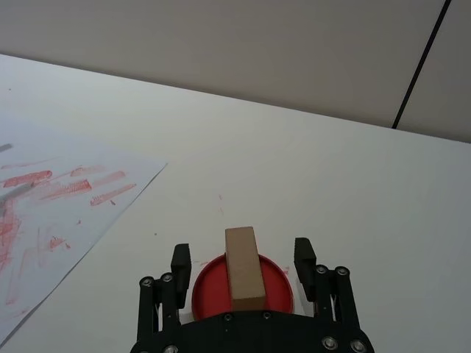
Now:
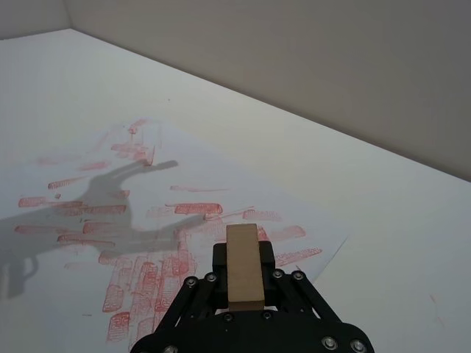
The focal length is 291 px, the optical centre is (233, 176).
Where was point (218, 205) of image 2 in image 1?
[48, 171]
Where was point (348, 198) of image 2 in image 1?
[168, 140]
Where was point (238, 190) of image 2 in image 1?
[69, 155]
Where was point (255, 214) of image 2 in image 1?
[82, 171]
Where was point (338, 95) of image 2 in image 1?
[161, 55]
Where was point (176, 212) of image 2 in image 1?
[5, 186]
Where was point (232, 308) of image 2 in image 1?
on the gripper
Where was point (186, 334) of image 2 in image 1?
on the gripper
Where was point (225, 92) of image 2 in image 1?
[70, 72]
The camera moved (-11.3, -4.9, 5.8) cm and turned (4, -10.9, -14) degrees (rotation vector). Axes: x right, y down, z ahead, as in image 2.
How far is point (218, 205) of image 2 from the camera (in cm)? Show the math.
Match in image 1: (48, 171)
Lens distortion: small
With the camera's turn undone = (48, 171) rotated by (-4, 10.9, 14) degrees = (122, 157)
Disparity in x = 122 - 218 = -96 px
Pixels from centre = 122 - 233 = -111 px
Depth = (focal length * move right - pixels from centre * move ahead) / disparity = (291 * (-11.3) - (-111) * 5.8) / (-96) = (-3288.3 - (-643.8)) / (-96) = -2644.5 / (-96) = 27.5 cm
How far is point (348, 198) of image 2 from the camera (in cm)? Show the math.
Match in image 1: (168, 140)
Lens distortion: small
With the camera's turn undone = (168, 140) rotated by (-4, 10.9, 14) degrees = (232, 153)
Disparity in x = 232 - 348 = -116 px
Pixels from centre = 232 - 233 = -1 px
Depth = (focal length * move right - pixels from centre * move ahead) / disparity = (291 * (-11.3) - (-1) * 5.8) / (-116) = (-3288.3 - (-5.8)) / (-116) = -3282.5 / (-116) = 28.3 cm
